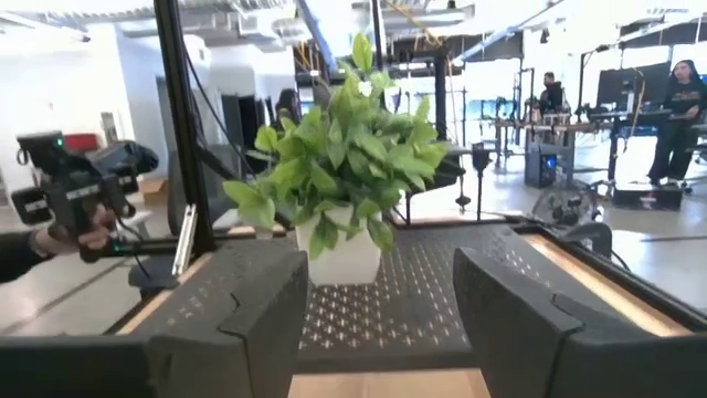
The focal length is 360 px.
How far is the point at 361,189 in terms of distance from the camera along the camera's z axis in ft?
0.787

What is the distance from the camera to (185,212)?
791mm

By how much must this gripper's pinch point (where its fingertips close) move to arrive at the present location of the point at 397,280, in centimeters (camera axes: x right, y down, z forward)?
(2.8, 4.5, 18.4)

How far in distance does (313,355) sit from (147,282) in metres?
0.581

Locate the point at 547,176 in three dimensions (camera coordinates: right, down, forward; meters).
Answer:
(2.477, -0.322, 4.474)

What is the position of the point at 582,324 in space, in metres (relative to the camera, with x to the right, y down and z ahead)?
(0.040, 0.021, 0.062)

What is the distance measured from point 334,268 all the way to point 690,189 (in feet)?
17.220

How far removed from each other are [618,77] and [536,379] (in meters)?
5.160

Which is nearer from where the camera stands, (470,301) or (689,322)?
(470,301)

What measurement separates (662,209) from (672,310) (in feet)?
13.422

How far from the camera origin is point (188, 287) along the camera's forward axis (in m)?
0.300

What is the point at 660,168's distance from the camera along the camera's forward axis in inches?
154.43

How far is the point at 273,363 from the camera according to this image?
7.1 cm

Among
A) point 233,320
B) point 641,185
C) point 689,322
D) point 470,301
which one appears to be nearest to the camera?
point 233,320

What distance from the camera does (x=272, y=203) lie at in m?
0.234

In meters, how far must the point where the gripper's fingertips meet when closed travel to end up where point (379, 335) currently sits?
0.128

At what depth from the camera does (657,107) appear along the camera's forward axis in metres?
3.845

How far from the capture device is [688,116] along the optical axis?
370.4cm

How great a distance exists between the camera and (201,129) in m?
0.759

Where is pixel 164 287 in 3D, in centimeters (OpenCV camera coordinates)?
(-32.0, 14.8, 61.7)

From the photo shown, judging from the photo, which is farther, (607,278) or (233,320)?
(607,278)

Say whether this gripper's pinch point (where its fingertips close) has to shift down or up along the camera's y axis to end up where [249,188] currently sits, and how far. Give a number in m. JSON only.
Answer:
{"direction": "up", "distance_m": 0.028}

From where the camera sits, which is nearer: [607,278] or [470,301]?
[470,301]

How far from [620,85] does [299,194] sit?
504.9cm

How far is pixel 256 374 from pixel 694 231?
398.5 cm

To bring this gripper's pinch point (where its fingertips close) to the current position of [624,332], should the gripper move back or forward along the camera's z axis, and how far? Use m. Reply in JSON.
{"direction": "back", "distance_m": 0.050}

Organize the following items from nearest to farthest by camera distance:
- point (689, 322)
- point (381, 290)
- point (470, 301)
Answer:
1. point (470, 301)
2. point (381, 290)
3. point (689, 322)
